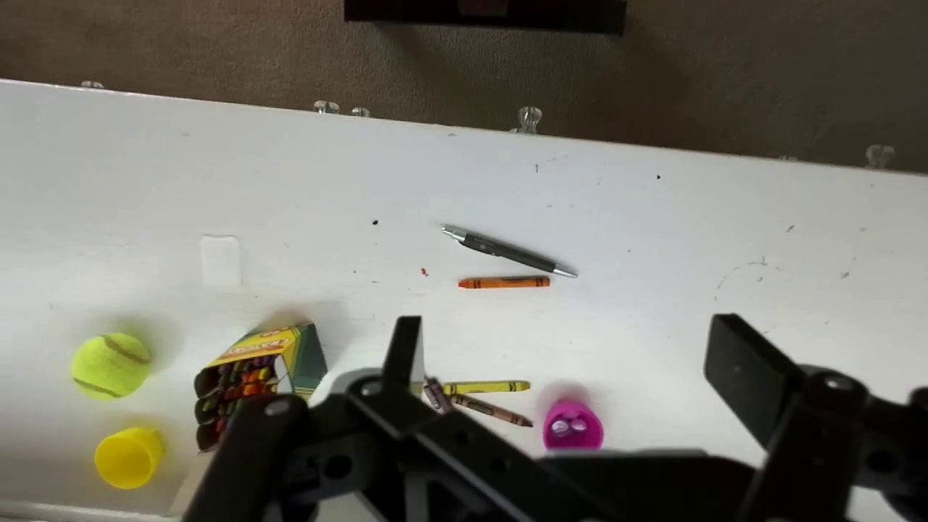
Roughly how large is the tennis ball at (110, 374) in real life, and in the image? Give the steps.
Actual size ≈ 6.3 cm
Opposite edges: (110, 333), (110, 399)
Size in pixels = 399 − 333 = 66 px
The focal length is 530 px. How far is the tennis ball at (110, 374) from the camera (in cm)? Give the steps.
Depth = focal length × actual size ÷ size in pixels = 530 × 6.3 ÷ 66 = 50.6 cm
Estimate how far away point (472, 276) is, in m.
0.534
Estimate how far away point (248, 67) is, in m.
1.425
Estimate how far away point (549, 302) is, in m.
0.539
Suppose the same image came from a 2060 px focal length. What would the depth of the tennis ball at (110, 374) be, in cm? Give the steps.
Depth = focal length × actual size ÷ size in pixels = 2060 × 6.3 ÷ 66 = 196.6 cm
